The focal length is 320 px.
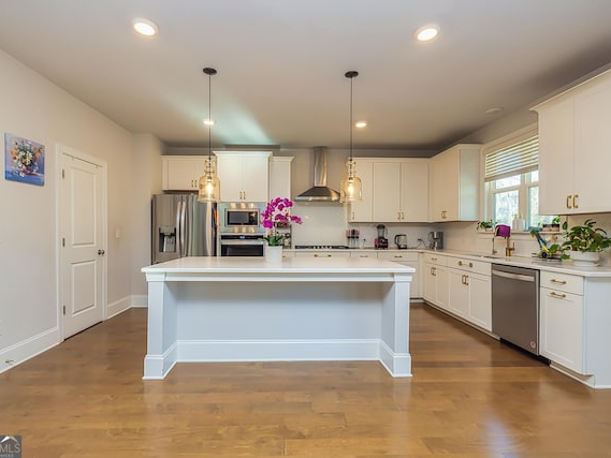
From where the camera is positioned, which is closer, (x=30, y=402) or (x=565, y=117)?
(x=30, y=402)

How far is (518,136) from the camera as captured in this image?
3.91 meters

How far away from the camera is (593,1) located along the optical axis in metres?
2.05

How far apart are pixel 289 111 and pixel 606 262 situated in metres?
3.47

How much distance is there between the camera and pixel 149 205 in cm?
479

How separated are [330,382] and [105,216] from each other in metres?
3.50

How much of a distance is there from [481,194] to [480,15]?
299 centimetres

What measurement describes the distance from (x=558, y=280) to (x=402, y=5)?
2.45m

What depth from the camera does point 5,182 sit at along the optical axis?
260cm

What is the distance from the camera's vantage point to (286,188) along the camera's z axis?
522cm

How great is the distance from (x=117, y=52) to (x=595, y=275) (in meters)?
4.06

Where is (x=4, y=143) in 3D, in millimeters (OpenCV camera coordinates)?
(-2499, -714, 2588)

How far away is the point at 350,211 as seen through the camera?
551cm

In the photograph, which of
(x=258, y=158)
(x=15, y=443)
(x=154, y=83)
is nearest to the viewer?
(x=15, y=443)

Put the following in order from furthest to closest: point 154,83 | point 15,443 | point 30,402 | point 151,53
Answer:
point 154,83 → point 151,53 → point 30,402 → point 15,443

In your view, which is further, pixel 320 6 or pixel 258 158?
pixel 258 158

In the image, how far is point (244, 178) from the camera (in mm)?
5007

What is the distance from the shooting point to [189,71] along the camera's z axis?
9.43 ft

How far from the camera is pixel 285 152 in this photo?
5.69m

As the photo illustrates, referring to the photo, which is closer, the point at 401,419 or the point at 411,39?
the point at 401,419

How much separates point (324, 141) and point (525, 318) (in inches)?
141

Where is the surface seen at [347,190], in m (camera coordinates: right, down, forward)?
(0.38, -0.36, 2.98)

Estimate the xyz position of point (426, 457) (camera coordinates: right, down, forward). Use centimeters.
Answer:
(63, 119, 169)
